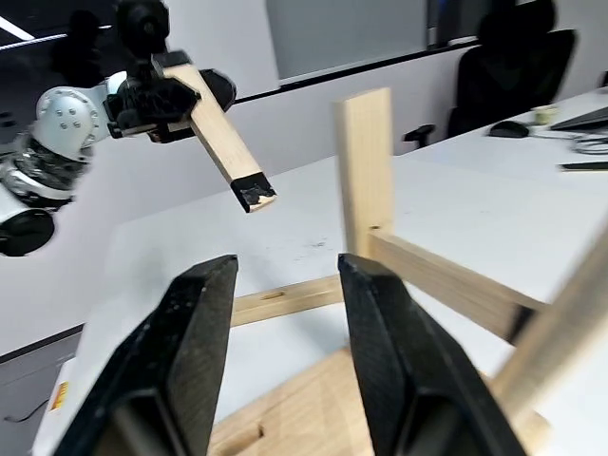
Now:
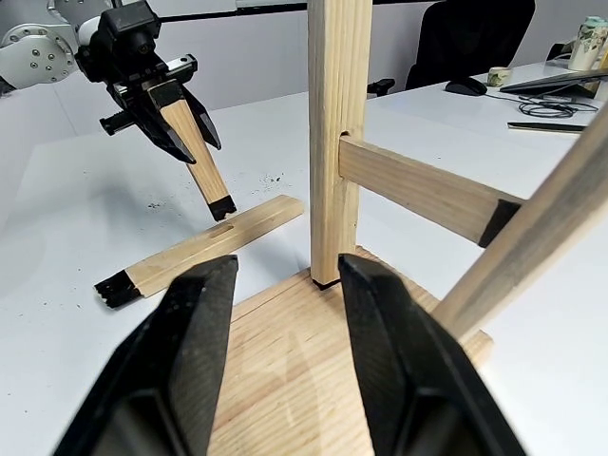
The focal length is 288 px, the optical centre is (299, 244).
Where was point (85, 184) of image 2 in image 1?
[161, 259]
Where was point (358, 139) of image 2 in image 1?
[387, 232]
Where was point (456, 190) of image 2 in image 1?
[477, 291]
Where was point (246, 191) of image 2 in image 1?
[291, 258]
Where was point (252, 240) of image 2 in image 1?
[303, 310]
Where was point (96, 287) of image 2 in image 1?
hidden
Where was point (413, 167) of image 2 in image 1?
[436, 265]
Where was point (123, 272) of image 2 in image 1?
hidden
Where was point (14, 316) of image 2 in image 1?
hidden
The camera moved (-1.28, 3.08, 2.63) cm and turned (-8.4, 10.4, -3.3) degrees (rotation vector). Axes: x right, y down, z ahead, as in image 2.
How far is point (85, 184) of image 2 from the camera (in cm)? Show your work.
In image 1: (161, 259)
Lens distortion: small
With the camera's turn undone = (161, 259) rotated by (8.4, -10.4, 3.3) degrees = (89, 205)
Parallax in y = 205 - 184 = 21 px
Pixels from centre = 205 - 244 = -39 px
Depth = (focal length × move down - pixels from centre × move ahead) / parallax = (288 × 3.08 - (-39) × 2.63) / 21 = (887.04 - (-102.57)) / 21 = 989.61 / 21 = 47.1 cm
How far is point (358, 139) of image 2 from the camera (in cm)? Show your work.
In image 1: (387, 232)
Lens distortion: small
With the camera's turn undone = (387, 232) rotated by (8.4, -10.4, 3.3) degrees = (335, 194)
Parallax in y = 194 - 139 = 55 px
Pixels from centre = 194 - 244 = -50 px
Depth = (focal length × move down - pixels from centre × move ahead) / parallax = (288 × 3.08 - (-50) × 2.63) / 55 = (887.04 - (-131.5)) / 55 = 1018.54 / 55 = 18.5 cm
